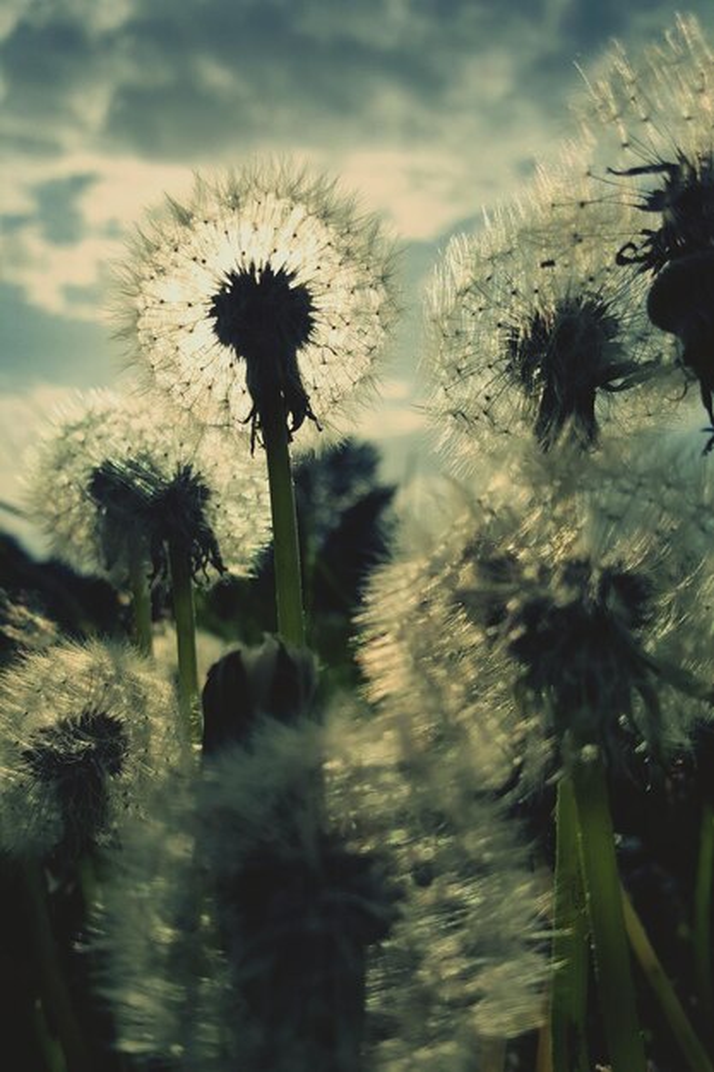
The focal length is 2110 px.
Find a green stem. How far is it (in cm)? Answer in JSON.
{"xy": [283, 528], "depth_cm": 31.0}
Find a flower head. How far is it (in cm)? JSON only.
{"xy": [536, 326], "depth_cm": 31.8}
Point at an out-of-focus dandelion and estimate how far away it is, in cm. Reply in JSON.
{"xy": [148, 509], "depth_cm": 38.9}
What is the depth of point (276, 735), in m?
0.244
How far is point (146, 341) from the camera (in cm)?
37.0
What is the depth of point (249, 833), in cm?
24.8
